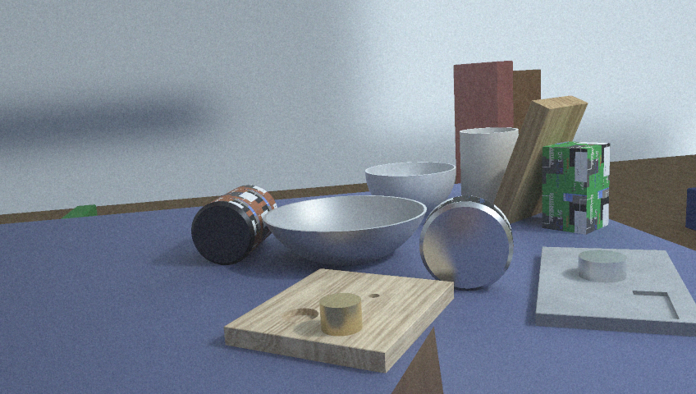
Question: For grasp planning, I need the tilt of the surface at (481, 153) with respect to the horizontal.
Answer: 90°

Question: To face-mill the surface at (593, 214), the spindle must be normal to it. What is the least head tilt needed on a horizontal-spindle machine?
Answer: 0°

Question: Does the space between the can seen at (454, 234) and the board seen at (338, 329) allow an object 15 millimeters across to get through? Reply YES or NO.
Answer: NO

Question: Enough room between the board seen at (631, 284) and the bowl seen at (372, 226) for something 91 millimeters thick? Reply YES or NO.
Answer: YES

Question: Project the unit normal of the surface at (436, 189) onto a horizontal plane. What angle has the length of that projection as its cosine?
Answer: 16°

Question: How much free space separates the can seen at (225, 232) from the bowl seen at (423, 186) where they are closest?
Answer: 152 millimeters

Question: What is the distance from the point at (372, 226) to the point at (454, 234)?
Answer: 219 millimeters

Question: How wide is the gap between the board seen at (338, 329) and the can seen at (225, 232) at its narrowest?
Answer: 108 millimeters

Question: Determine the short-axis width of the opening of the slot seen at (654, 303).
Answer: 26 millimeters

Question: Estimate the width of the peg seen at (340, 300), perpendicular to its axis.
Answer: 32 millimeters

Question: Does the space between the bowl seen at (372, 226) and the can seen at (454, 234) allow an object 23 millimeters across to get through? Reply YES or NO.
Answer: YES

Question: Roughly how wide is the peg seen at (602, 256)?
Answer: 41 millimeters

